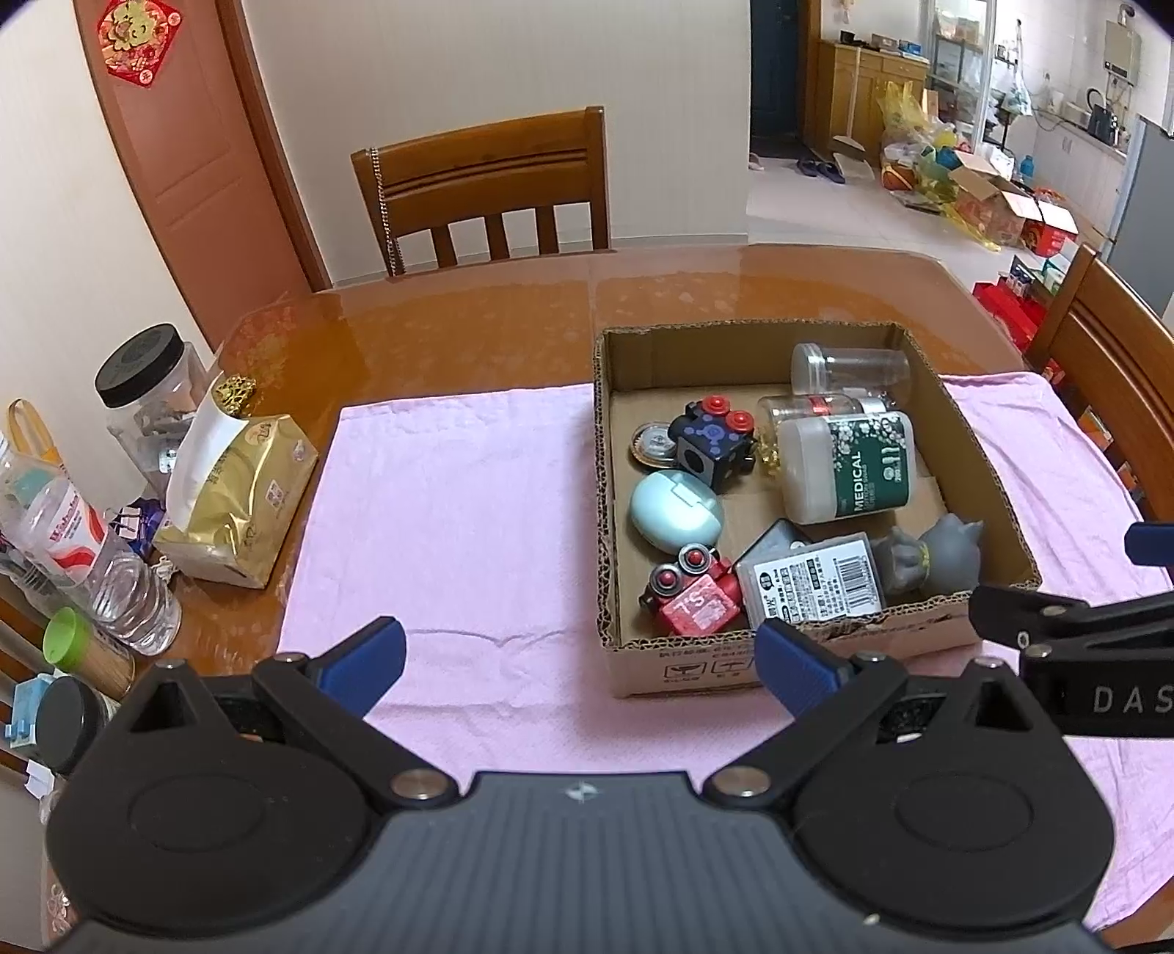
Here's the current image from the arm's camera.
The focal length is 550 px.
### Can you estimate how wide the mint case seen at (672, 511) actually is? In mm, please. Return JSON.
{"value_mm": 60}

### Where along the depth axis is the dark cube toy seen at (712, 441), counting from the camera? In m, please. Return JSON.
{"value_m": 0.335}

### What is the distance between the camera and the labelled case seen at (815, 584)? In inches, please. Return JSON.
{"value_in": 11.2}

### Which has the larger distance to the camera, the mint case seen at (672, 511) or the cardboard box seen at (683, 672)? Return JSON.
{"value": "mint case"}

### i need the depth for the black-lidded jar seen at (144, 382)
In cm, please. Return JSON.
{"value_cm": 33.0}

